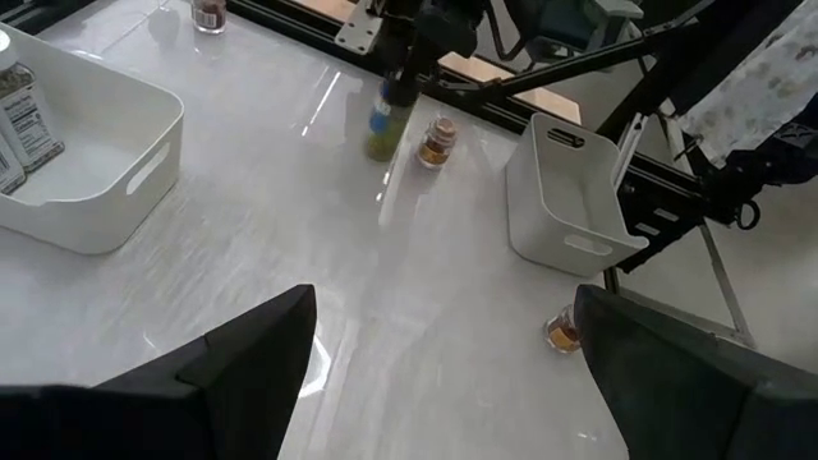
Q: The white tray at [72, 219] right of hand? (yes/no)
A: no
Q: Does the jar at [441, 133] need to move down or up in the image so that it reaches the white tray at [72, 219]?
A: down
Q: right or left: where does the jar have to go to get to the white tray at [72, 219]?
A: left
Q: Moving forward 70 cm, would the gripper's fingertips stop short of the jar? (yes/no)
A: no
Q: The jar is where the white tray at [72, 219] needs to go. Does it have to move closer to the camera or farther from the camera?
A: farther
